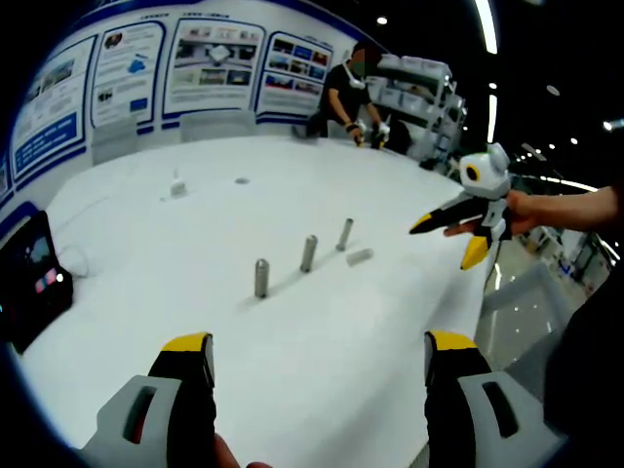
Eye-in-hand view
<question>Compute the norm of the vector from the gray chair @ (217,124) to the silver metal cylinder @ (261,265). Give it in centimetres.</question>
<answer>97.3 centimeters</answer>
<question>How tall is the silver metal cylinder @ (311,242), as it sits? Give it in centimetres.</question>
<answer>5.5 centimeters</answer>
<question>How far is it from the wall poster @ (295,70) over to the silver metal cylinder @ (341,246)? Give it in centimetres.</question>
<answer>248.3 centimeters</answer>
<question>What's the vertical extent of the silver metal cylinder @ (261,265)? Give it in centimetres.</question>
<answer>5.6 centimeters</answer>
